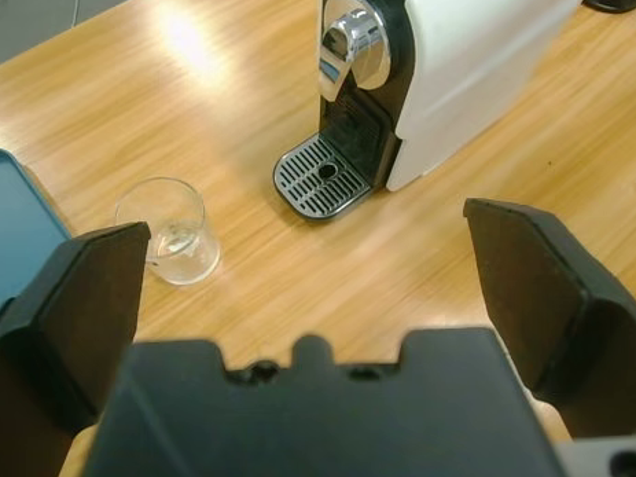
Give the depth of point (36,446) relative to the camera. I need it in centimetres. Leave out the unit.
7.2

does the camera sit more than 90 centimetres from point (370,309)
no

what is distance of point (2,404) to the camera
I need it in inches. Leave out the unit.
2.6

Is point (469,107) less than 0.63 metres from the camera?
yes

